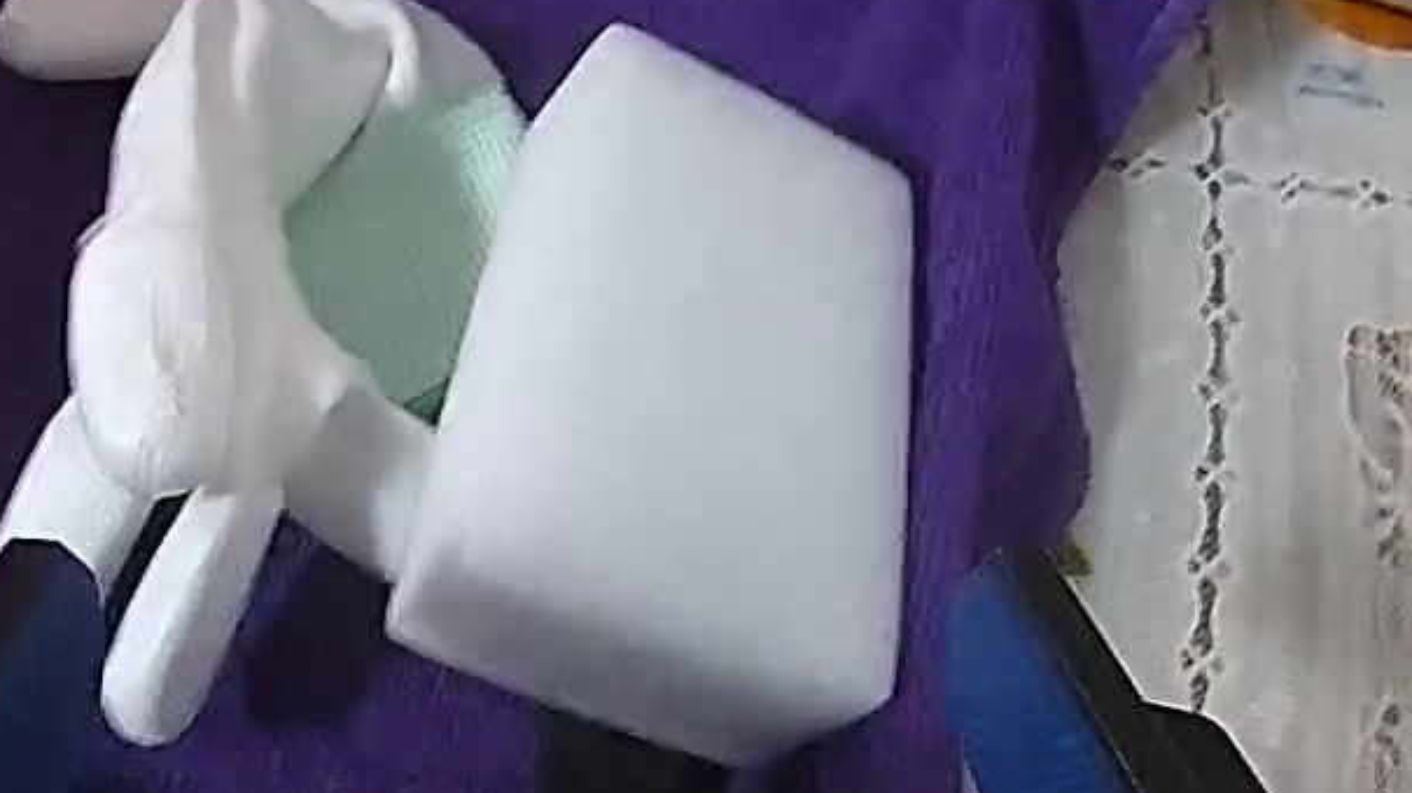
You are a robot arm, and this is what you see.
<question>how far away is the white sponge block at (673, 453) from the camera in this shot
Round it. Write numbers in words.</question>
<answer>sixteen centimetres</answer>
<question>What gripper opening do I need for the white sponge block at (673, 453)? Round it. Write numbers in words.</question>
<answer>five centimetres</answer>
